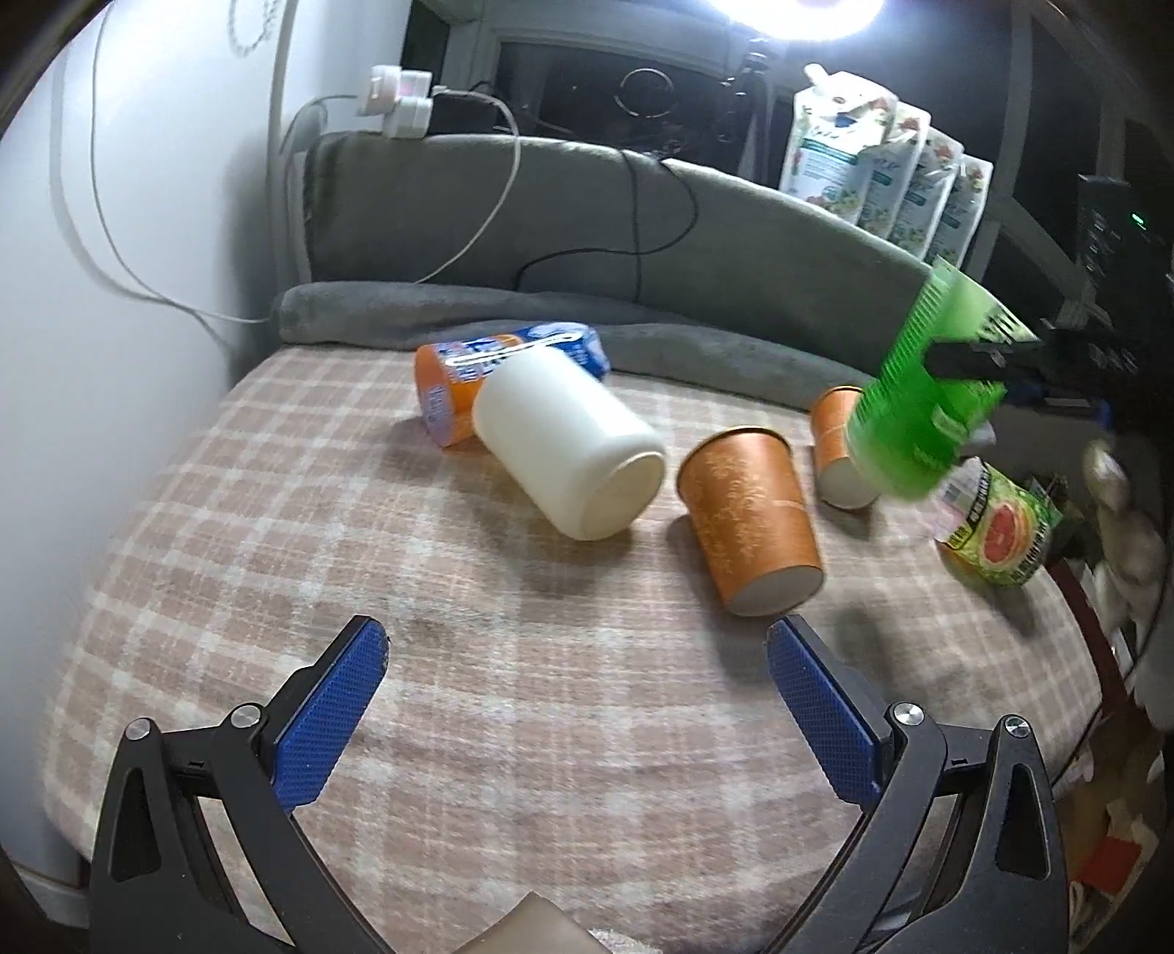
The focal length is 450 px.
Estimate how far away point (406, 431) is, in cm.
28.9
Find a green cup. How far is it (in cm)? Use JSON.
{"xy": [910, 422], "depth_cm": 17.1}
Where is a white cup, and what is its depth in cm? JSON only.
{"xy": [585, 459], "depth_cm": 20.4}
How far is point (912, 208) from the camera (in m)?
0.392
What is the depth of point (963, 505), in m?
0.297
